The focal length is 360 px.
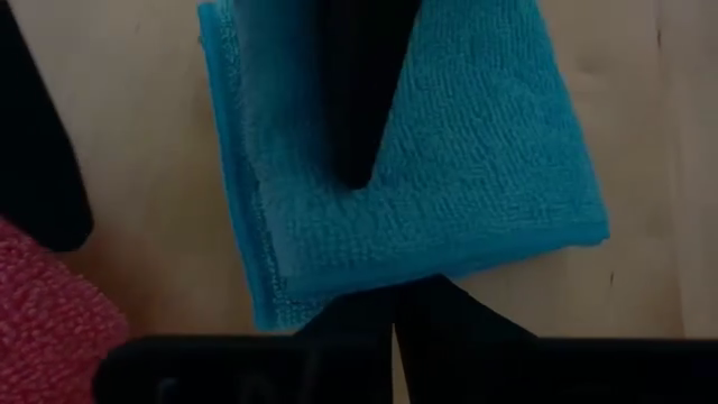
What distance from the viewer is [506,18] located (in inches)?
4.10

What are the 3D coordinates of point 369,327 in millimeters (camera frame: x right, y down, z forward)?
(1, 20, 60)

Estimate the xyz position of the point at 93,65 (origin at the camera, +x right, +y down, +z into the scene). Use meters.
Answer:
(-0.098, -0.051, 0.132)

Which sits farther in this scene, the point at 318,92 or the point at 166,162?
the point at 166,162

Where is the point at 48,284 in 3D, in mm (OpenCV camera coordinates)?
(-72, 18, 83)

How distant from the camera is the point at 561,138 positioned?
0.327ft

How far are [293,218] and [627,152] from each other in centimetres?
13.8

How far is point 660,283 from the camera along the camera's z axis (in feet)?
0.42

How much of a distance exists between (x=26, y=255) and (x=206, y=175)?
5.3 centimetres

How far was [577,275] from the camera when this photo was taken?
0.414 ft

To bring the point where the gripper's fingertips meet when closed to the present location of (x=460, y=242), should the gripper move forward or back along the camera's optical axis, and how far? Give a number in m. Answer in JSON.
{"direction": "back", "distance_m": 0.026}

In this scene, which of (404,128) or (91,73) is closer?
(404,128)

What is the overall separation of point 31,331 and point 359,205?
0.249ft

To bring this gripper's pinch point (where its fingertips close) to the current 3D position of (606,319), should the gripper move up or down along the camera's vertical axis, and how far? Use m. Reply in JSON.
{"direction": "down", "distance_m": 0.020}

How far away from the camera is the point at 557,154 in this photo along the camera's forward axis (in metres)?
0.10

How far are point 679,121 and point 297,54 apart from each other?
160 millimetres

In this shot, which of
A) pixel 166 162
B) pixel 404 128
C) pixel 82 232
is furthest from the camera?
pixel 166 162

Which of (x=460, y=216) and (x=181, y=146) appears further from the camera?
(x=181, y=146)

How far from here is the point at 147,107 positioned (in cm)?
12.9

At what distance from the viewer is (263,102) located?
0.09m

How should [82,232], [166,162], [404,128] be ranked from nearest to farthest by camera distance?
1. [82,232]
2. [404,128]
3. [166,162]

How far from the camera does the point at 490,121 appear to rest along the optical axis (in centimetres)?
9.6

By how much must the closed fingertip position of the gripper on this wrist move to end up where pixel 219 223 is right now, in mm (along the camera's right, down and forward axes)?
(-57, -13, 10)

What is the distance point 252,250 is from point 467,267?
0.193ft

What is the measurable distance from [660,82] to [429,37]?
0.12 m

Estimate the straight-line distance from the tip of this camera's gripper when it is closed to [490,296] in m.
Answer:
0.04

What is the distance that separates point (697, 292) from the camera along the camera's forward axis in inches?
5.06
